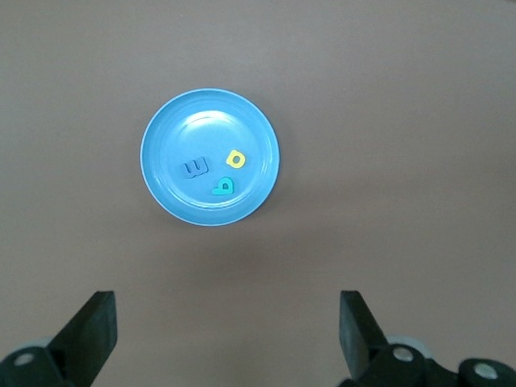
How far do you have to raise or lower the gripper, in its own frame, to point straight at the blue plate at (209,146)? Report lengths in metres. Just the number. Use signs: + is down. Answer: -0.040
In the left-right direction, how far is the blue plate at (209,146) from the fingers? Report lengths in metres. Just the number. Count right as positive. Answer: -0.055
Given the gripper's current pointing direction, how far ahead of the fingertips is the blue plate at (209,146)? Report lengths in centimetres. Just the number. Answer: 40.1
